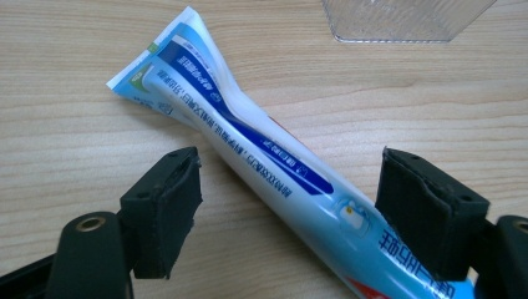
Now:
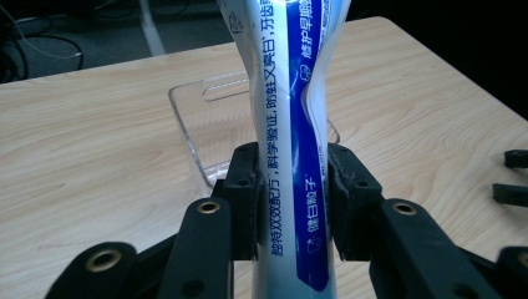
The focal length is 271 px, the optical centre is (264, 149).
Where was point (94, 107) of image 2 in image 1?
out of view
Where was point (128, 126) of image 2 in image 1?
out of view
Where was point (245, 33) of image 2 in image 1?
moved
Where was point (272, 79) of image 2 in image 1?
moved
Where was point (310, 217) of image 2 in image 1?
moved
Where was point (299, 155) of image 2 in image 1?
moved
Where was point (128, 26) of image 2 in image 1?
out of view
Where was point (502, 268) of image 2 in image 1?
on the gripper
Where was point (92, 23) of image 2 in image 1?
out of view
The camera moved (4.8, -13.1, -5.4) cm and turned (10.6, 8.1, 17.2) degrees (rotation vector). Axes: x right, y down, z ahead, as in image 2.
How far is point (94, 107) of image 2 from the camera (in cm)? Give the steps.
Same point in image 1: out of view, so can't triangulate
Estimated depth ≈ 33.2 cm
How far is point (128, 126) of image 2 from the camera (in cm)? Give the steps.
Same point in image 1: out of view, so can't triangulate
Estimated depth ≈ 32.2 cm
